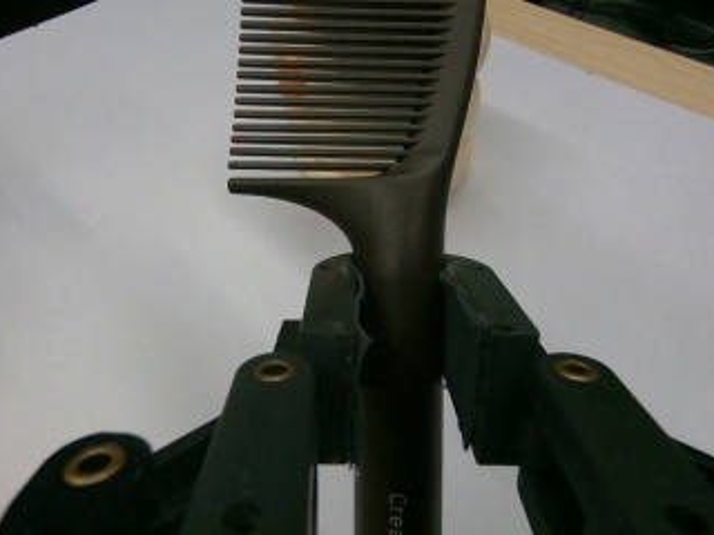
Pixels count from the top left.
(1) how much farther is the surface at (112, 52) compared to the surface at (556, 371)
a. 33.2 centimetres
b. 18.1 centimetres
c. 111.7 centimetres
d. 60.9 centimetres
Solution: a. 33.2 centimetres
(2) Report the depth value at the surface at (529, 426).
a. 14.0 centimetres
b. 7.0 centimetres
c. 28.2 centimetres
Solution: b. 7.0 centimetres
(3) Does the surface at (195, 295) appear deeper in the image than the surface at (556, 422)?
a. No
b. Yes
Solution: b. Yes
